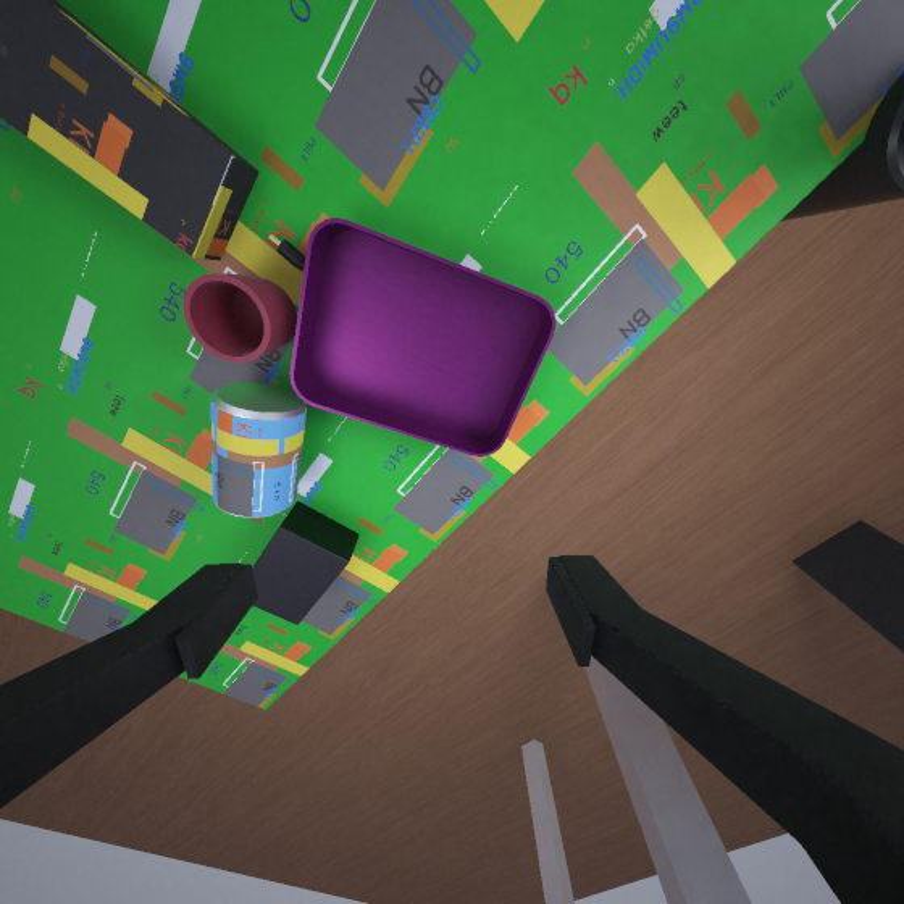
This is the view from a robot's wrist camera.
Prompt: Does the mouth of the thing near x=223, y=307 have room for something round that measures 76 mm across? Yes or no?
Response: No.

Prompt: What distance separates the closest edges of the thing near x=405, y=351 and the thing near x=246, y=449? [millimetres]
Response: 9 mm.

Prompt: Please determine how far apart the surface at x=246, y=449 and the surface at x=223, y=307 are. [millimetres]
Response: 123 mm.

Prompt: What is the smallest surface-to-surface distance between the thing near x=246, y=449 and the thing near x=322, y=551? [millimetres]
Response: 22 mm.

